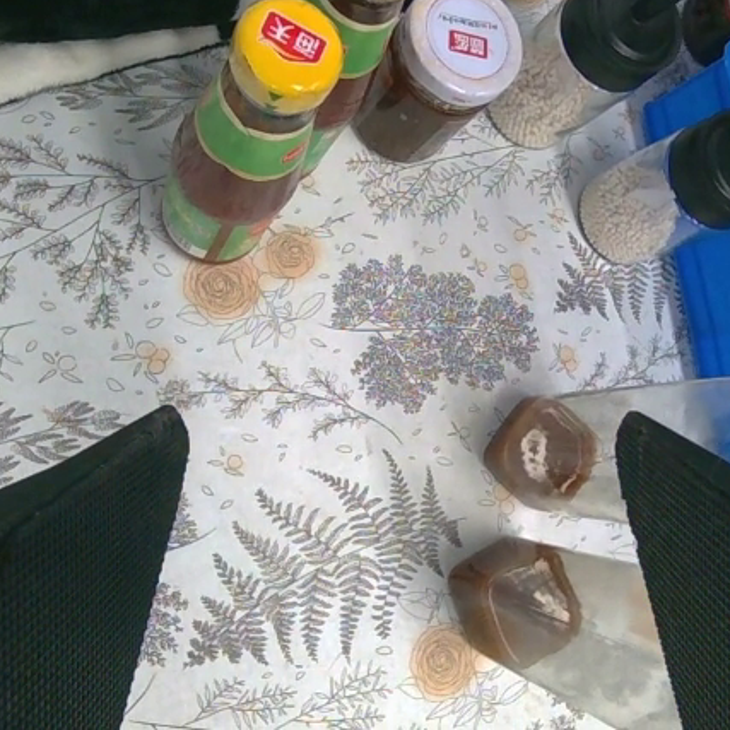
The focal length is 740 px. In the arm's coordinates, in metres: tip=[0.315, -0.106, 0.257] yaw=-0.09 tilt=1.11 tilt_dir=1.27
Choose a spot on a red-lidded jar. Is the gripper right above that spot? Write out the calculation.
Red-lidded jar: at (448, 70)
Spot straight below the gripper: (222, 449)
Gap right in the image ≈ 0.081 m
Gap up in the image ≈ 0.173 m
Image right, in the arm's axes = (cos(yaw), sin(yaw)) = (cos(-0.09), sin(-0.09)) = (0.996, -0.090)
Image up, in the arm's axes = (-sin(yaw), cos(yaw)) = (0.090, 0.996)
Move = gap right * image right + gap up * image up = 0.081 * (0.996, -0.090) + 0.173 * (0.090, 0.996) = (0.096, 0.165) m
New position = tip + move = (0.315, -0.106) + (0.096, 0.165) = (0.411, 0.059) m
Length of the move = sqrt(0.096^2 + 0.165^2) = 0.191 m
Lined up (within 0.02 m)? 0.191 >= 0.02, so no
